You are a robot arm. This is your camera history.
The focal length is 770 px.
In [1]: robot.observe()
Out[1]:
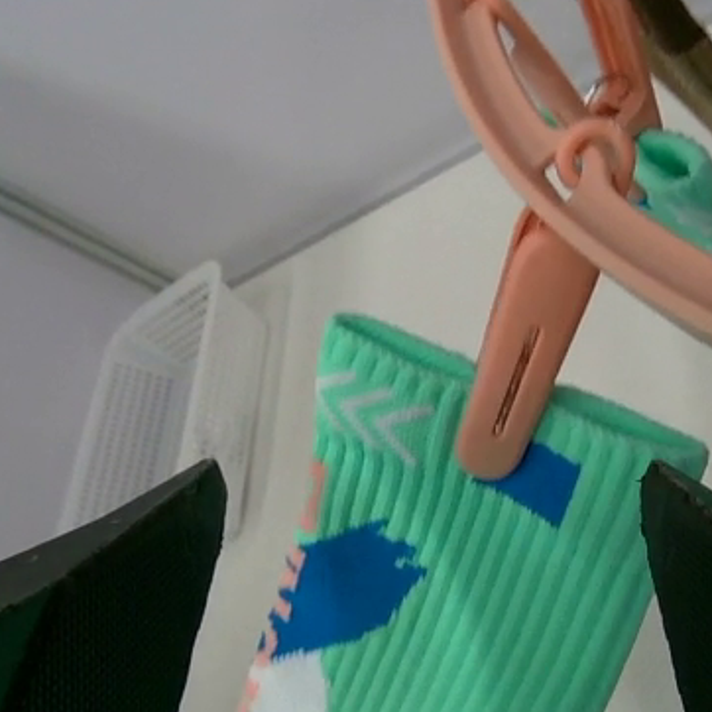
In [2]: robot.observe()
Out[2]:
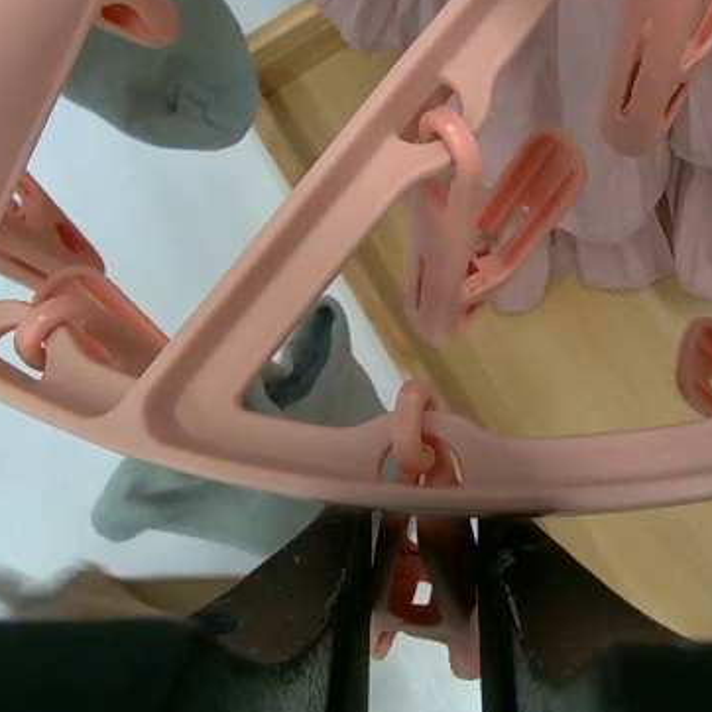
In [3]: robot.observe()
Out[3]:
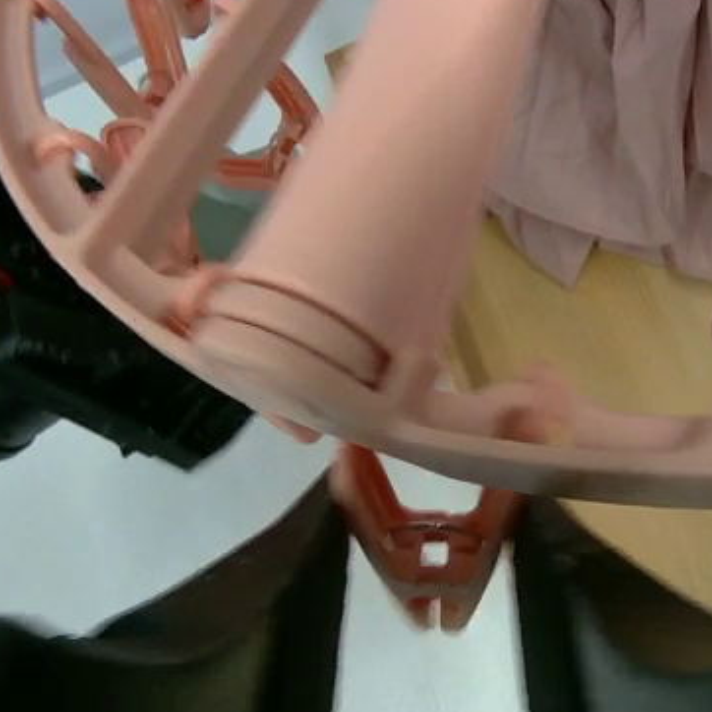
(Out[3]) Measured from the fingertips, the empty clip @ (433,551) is 0.02m away.
